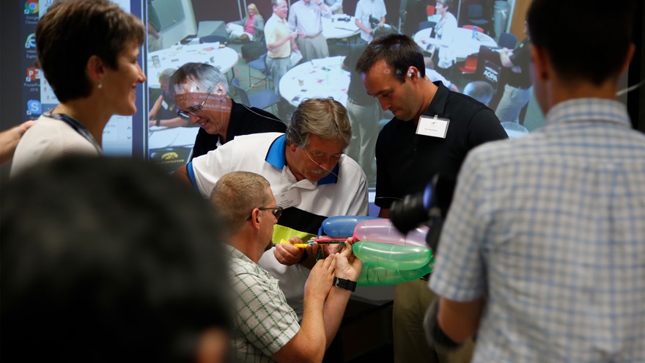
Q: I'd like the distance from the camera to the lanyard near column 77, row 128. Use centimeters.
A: ~205.2 centimeters
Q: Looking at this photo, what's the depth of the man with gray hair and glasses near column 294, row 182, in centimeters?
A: ~306.5 centimeters
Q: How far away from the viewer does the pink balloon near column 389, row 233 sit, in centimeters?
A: ~276.2 centimeters
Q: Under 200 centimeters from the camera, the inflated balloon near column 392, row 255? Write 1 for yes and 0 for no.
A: 0
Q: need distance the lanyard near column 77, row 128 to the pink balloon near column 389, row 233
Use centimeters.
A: ~102.4 centimeters
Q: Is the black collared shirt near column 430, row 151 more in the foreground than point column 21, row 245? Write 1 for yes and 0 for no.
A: 0
